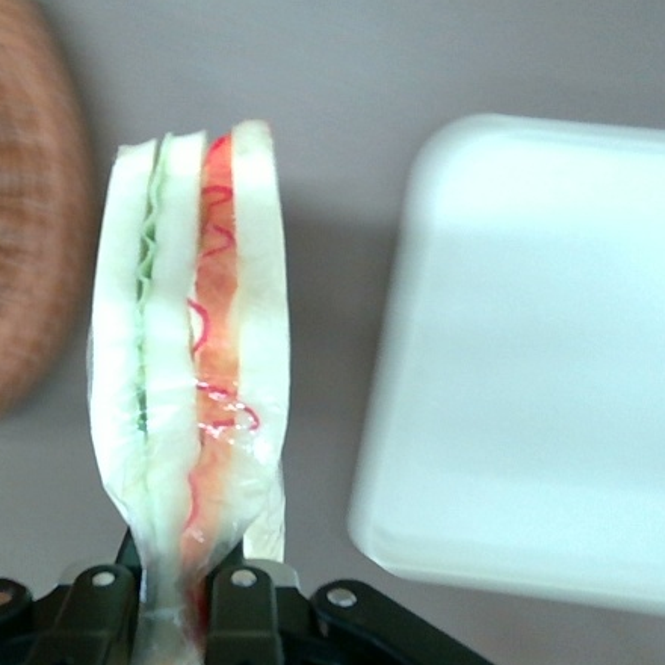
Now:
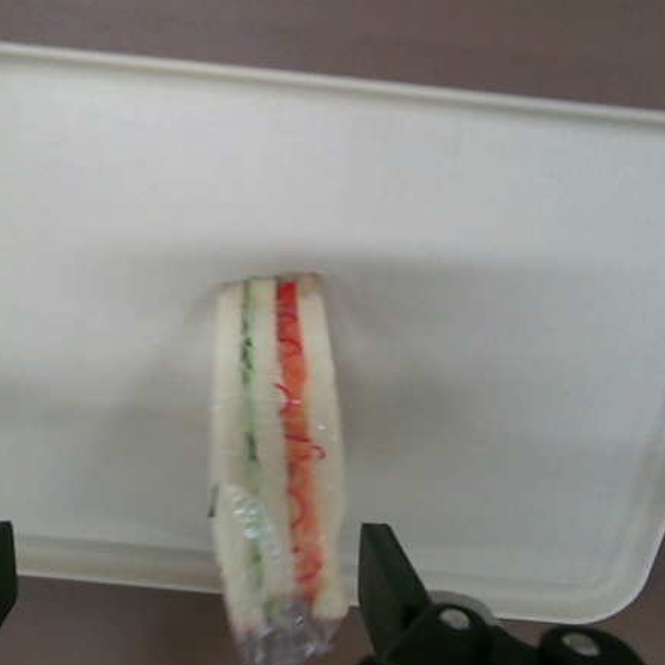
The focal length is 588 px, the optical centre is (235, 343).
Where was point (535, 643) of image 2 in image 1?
on the gripper
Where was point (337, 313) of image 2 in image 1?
out of view
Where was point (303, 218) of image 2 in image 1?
out of view
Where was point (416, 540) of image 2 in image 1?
out of view
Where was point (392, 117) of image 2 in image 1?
out of view
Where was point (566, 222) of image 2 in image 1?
out of view
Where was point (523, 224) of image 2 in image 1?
out of view
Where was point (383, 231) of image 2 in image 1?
out of view
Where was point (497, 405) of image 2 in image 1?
out of view
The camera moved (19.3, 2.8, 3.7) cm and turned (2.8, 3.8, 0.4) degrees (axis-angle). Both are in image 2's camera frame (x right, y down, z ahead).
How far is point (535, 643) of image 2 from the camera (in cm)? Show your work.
In image 1: it moves with the camera, so can't triangulate
Depth by eye ≈ 32.2 cm
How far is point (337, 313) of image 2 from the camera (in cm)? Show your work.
In image 1: out of view, so can't triangulate
Depth by eye ≈ 28.3 cm
